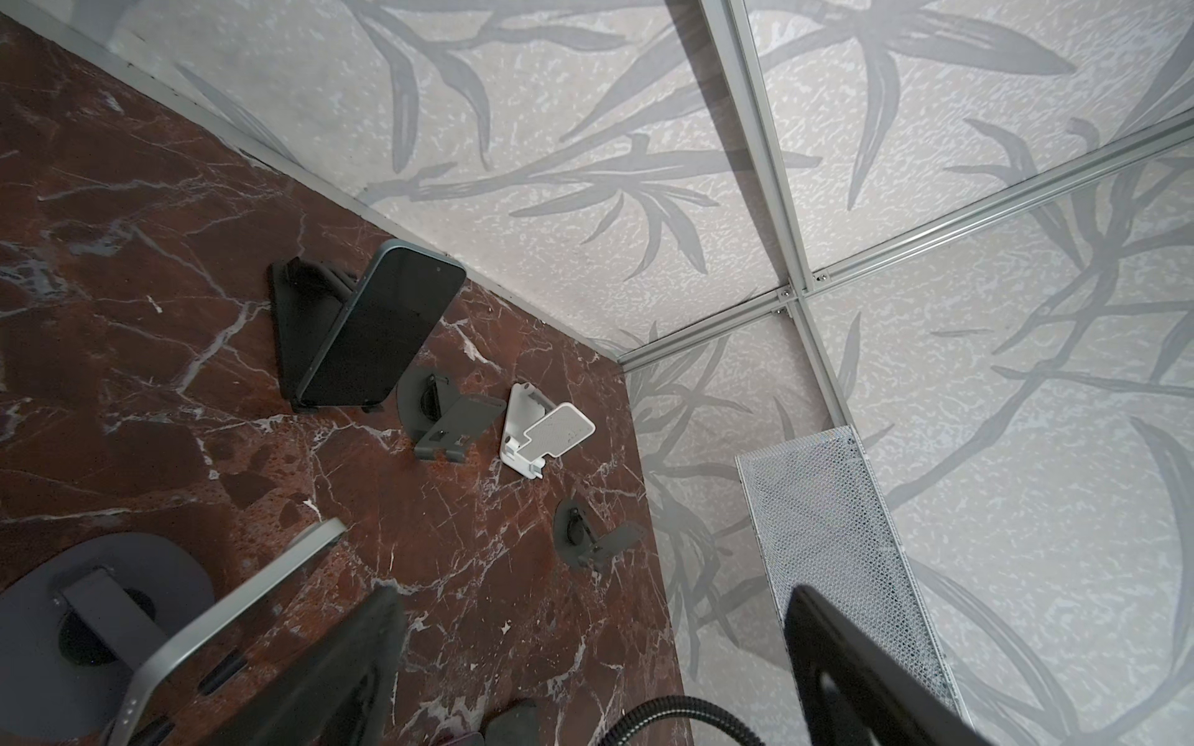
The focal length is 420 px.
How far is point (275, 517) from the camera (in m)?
0.297
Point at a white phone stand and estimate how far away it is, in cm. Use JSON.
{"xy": [545, 428], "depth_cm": 49.8}
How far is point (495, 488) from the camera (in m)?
0.483
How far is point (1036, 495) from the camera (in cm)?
57.6
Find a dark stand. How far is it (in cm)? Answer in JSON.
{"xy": [445, 418], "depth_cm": 39.3}
